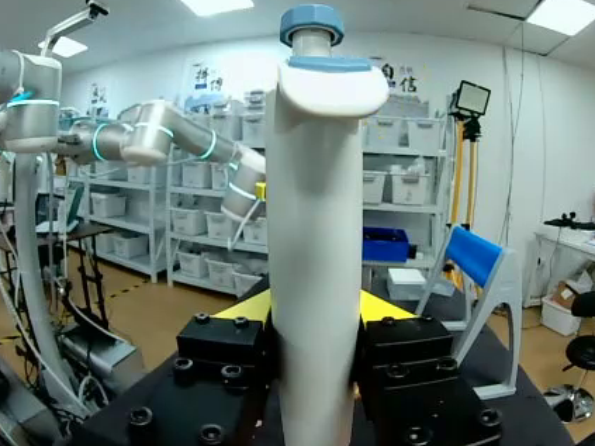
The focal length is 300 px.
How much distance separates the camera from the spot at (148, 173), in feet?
8.6 feet
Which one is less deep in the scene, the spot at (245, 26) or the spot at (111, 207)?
The spot at (245, 26)
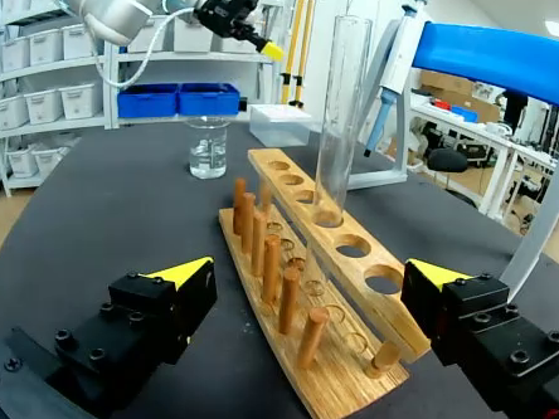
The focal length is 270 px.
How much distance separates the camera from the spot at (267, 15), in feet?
5.5 feet
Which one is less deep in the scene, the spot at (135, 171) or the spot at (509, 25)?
The spot at (135, 171)
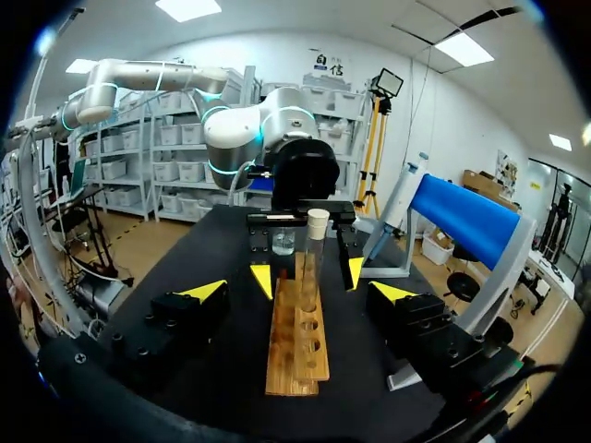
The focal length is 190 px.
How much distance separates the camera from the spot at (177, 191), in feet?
7.1 feet
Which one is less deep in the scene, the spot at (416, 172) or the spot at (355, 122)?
The spot at (416, 172)
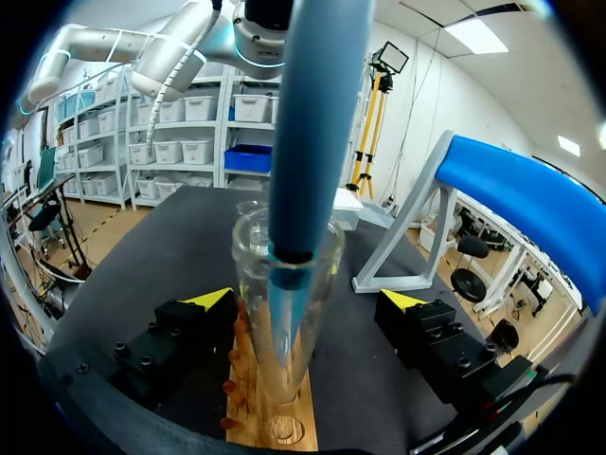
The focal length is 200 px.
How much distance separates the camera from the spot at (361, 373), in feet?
0.6 feet
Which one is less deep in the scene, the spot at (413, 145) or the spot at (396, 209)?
The spot at (413, 145)
